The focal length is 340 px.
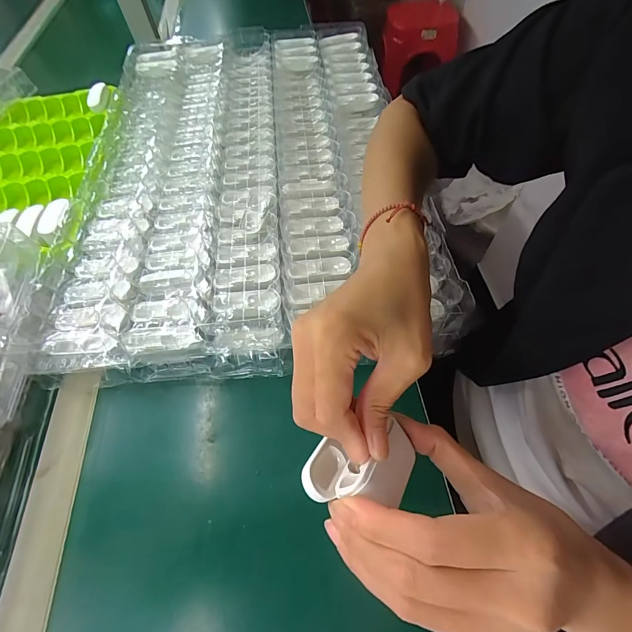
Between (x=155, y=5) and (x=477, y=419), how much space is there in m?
2.332

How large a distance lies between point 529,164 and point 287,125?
1.066ft

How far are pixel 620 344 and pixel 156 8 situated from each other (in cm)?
239.6

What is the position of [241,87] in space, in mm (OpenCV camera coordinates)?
(-119, -361, 538)

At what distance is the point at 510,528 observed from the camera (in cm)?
14.8

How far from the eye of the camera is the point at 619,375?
0.219m

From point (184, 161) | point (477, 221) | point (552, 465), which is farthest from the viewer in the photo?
point (477, 221)

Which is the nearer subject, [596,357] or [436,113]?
[596,357]

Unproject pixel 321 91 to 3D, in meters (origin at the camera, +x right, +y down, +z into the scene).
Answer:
(0.008, -0.322, 0.490)

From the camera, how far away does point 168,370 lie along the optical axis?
12.18 inches

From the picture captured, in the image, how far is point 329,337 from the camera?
16.3 centimetres

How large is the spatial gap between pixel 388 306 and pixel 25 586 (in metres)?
0.337

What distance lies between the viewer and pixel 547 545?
145mm

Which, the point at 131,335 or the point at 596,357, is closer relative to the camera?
the point at 596,357

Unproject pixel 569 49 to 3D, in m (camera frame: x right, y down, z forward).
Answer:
(0.147, -0.155, 0.202)

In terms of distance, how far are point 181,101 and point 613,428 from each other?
2.082 feet

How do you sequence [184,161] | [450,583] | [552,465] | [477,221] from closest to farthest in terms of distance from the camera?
[450,583] < [552,465] < [184,161] < [477,221]

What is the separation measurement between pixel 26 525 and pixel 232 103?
0.556m

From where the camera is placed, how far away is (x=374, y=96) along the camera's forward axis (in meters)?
0.480

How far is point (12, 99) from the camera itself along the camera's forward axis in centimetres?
56.8

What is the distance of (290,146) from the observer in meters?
0.454

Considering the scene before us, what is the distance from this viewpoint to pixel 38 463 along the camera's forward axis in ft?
0.968

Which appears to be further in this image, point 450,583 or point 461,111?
point 461,111
